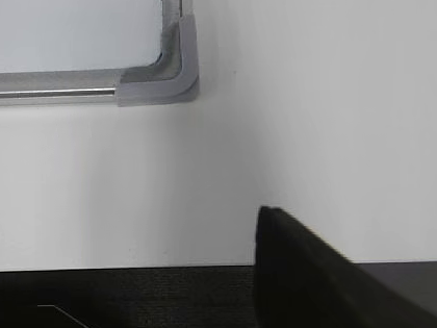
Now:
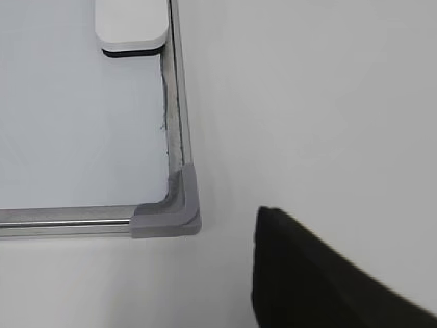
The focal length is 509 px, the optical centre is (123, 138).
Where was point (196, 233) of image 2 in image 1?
[194, 100]
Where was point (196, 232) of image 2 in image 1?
[194, 98]
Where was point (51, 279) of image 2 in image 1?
[26, 156]
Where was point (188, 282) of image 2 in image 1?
[183, 158]
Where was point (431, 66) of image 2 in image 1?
out of view
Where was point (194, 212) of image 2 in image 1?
[192, 80]
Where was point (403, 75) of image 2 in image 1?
out of view
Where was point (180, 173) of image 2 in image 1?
[177, 27]
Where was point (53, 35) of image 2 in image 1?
out of view
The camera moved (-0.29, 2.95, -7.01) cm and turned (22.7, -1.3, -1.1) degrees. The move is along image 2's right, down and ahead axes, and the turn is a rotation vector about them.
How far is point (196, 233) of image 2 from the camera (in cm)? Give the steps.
Match in image 1: (194, 100)
Lens distortion: small
With the camera's turn undone = (194, 100) rotated by (-22.7, 1.3, 1.1) degrees = (209, 309)
Shift in y = 309 - 233 = 76 px
Pixels from centre = 309 - 138 = 171 px
Depth = (focal length * move down - pixels from centre * move ahead) / shift = (509 * 2.95 - 171 * (-7.01)) / 76 = (1501.55 - (-1198.71)) / 76 = 2700.26 / 76 = 35.5 cm
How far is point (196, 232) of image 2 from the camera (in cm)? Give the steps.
Match in image 1: (194, 98)
Lens distortion: small
With the camera's turn undone = (194, 98) rotated by (-22.7, 1.3, 1.1) degrees = (209, 307)
Shift in y = 307 - 232 = 75 px
Pixels from centre = 307 - 138 = 169 px
Depth = (focal length * move down - pixels from centre * move ahead) / shift = (509 * 2.95 - 169 * (-7.01)) / 75 = (1501.55 - (-1184.69)) / 75 = 2686.24 / 75 = 35.8 cm
